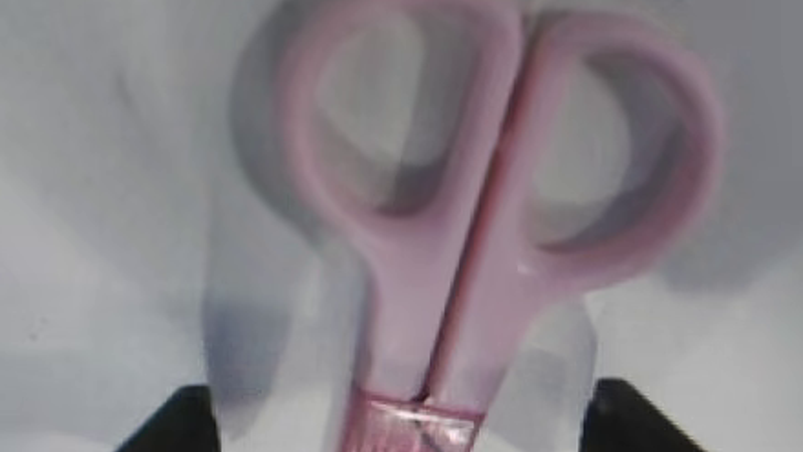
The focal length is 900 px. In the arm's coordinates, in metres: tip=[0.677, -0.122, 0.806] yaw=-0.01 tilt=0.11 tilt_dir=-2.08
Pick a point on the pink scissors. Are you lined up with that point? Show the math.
Pink scissors: at (465, 273)
Spot straight below the gripper: (395, 409)
Error right in the picture ≈ 0.009 m
Error up in the picture ≈ 0.022 m
Picture right, in the arm's axes = (cos(yaw), sin(yaw)) = (cos(-0.01), sin(-0.01)) = (1.000, -0.010)
Picture up, in the arm's axes = (-sin(yaw), cos(yaw)) = (0.010, 1.000)
Move = error right × picture right + error up × picture up = 0.009 × (1.000, -0.010) + 0.022 × (0.010, 1.000) = (0.009, 0.022) m
Goal = tip + move = (0.677, -0.122) + (0.009, 0.022) = (0.686, -0.100) m
Length of the move = √(0.009² + 0.022²) = 0.024 m
Lined up (within 0.02 m)? 0.024 ≥ 0.02, so no
